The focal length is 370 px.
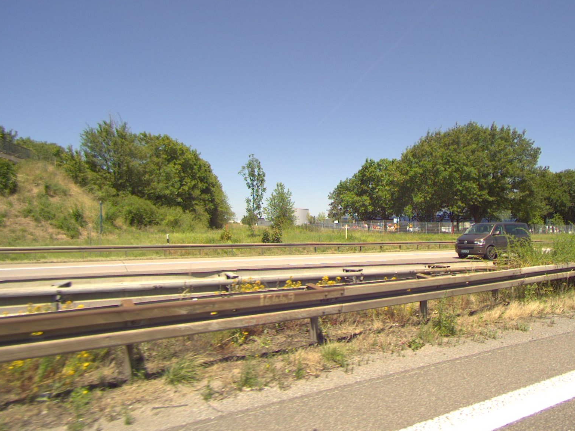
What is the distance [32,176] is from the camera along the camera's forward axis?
28495mm

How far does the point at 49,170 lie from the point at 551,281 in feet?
113

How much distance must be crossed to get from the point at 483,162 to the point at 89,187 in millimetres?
51960

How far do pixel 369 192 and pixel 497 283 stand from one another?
6882cm

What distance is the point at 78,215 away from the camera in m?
27.2

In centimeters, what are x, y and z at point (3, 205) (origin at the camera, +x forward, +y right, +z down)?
(2504, -1816, -62)

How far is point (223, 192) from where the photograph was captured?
79.9 meters

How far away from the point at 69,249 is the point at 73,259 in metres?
1.07

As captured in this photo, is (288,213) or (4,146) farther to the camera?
(288,213)

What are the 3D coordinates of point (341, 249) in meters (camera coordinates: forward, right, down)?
(26.40, 3.94, 2.34)

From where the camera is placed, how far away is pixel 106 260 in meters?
18.2

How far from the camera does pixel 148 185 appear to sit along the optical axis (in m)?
39.0

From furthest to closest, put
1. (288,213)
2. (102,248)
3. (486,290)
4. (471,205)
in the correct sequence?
(471,205), (288,213), (102,248), (486,290)

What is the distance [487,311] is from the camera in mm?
5594

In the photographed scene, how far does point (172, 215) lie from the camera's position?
36031mm

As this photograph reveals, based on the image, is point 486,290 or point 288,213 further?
point 288,213

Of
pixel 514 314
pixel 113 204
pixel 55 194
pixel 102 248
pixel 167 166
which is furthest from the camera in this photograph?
pixel 167 166

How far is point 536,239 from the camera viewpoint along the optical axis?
314 inches

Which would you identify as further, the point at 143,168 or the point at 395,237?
the point at 143,168

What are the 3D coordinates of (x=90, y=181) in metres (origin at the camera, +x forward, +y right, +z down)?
(34.59, -17.72, -2.91)

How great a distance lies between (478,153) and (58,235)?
52981 mm

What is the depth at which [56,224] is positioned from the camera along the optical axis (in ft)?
84.1

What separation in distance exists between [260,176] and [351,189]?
4710cm
